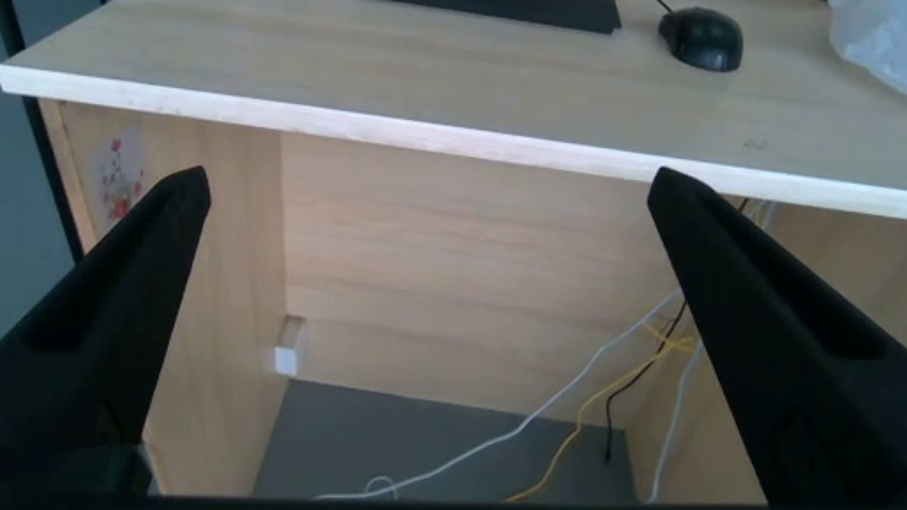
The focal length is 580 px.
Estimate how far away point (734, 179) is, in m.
0.330
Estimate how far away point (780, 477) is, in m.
0.088
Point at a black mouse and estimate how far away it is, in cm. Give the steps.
Position in the image: (699, 30)
Endpoints: (658, 31), (741, 45)
Size in the image = sqrt((741 - 658)^2 + (45 - 31)^2) = 84 px
Actual size: about 6.6 cm
Distance = focal length * actual size / size in the image = 580 * 6.6 / 84 = 45.6 cm
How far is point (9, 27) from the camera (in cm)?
78.6
